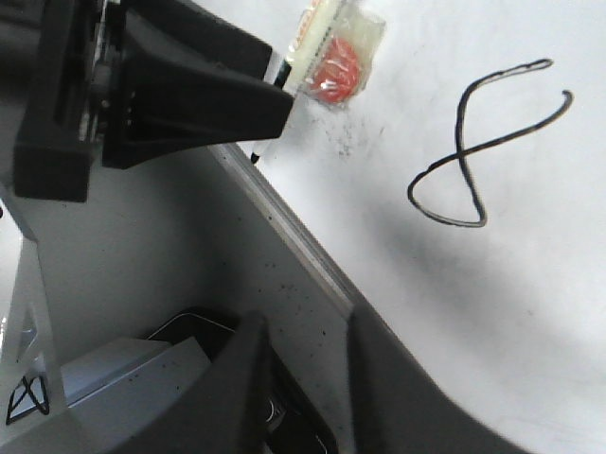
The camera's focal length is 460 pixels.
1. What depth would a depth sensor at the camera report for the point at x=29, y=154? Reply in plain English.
Depth: 0.129 m.
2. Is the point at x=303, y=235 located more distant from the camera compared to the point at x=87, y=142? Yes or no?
yes
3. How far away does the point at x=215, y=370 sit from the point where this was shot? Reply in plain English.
0.088 m or so.
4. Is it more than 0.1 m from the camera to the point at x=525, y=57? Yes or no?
yes
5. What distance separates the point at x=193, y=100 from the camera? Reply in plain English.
I'd estimate 0.178 m.
